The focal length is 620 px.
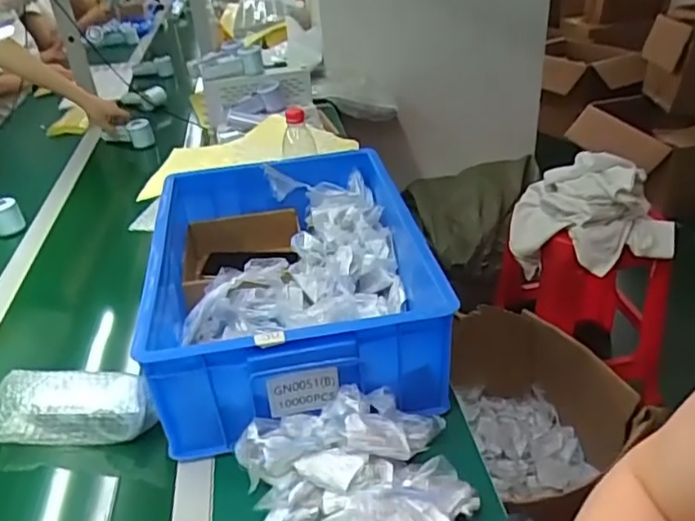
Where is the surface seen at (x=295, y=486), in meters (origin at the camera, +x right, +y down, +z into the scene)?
(-0.053, 0.230, 0.628)

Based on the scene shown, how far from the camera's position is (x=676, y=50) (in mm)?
2171

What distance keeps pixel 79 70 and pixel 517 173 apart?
1.40 meters

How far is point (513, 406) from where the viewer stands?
1.52 metres

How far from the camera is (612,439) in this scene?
180.2cm

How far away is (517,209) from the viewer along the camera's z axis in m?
1.50

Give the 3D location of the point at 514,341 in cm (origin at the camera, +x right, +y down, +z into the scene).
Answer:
(43.4, 21.1, 160.3)

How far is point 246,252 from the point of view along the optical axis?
1.06m

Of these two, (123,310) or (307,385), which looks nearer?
(307,385)

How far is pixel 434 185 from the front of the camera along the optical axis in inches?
80.17

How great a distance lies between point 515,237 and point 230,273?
878 millimetres

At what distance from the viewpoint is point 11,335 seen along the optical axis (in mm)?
1563

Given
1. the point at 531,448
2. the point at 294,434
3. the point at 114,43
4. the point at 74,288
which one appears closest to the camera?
the point at 294,434

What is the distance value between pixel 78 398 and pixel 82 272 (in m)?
0.92

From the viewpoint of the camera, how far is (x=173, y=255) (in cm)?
88.8

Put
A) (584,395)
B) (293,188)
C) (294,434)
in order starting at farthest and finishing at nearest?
(584,395)
(293,188)
(294,434)

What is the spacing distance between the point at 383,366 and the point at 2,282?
2.398 feet

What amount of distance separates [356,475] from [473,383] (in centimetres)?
106.4

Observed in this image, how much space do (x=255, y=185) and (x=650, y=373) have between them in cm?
120.1

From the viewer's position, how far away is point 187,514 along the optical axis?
0.70 metres

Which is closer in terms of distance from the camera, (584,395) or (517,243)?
(517,243)

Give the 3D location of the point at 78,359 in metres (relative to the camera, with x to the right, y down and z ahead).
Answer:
(-0.719, 0.266, 1.653)
